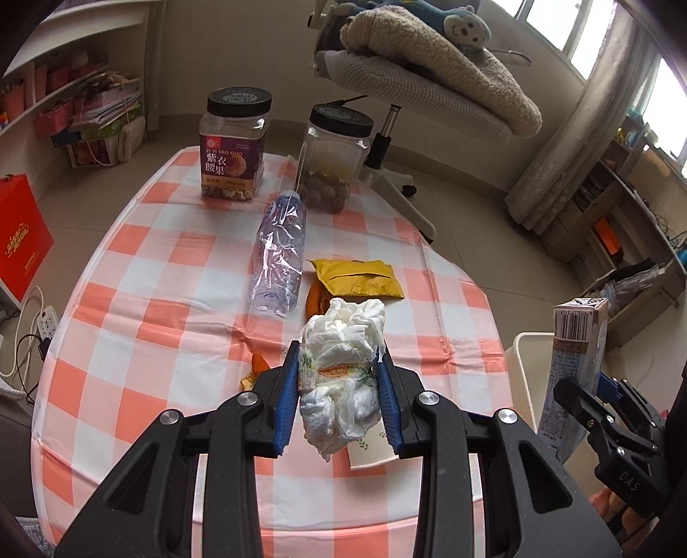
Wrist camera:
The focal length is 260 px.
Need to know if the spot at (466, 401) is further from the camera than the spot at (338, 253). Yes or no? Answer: no
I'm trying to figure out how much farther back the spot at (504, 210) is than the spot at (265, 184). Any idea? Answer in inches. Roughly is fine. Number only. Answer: 37
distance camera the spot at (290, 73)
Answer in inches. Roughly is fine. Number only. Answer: 34
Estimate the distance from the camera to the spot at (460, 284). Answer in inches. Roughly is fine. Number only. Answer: 16
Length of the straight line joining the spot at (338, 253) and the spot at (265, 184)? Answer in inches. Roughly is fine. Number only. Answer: 7
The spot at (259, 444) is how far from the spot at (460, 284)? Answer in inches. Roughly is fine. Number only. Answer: 17
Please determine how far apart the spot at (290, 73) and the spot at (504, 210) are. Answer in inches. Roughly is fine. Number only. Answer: 55
